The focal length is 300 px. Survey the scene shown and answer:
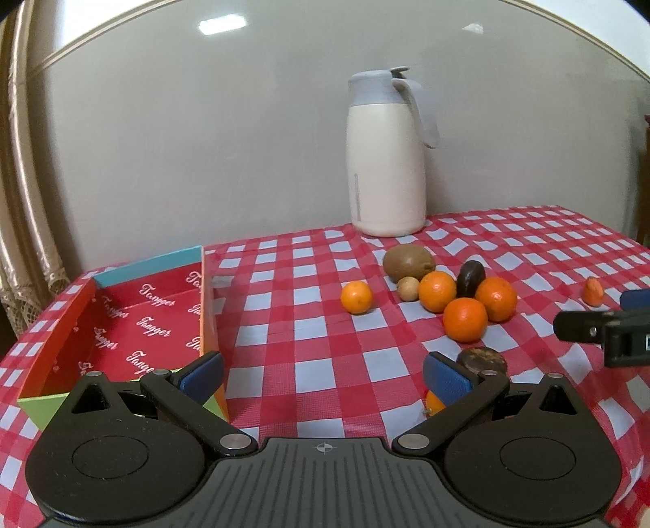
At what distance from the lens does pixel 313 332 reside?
0.273m

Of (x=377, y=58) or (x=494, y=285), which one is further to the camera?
(x=377, y=58)

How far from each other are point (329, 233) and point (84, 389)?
0.454 meters

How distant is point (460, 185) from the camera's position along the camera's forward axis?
56.2 cm

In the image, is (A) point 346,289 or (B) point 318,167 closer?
(A) point 346,289

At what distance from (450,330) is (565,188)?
689 millimetres

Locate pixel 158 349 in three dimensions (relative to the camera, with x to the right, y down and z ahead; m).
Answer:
(-0.163, 0.067, 0.260)

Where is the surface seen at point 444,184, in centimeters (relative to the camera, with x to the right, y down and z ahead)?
(24.2, -19.4, 55.9)

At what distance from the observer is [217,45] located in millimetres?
403

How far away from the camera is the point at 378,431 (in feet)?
0.563

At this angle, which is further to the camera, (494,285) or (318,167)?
(318,167)

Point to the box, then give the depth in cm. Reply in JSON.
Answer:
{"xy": [134, 320], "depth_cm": 30.7}

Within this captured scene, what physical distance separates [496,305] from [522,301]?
67 mm

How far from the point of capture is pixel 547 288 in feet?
0.903

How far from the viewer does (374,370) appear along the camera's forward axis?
22.1 centimetres

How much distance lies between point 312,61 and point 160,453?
1.895 feet

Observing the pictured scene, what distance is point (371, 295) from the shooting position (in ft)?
0.928

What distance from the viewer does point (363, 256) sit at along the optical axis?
1.319 feet
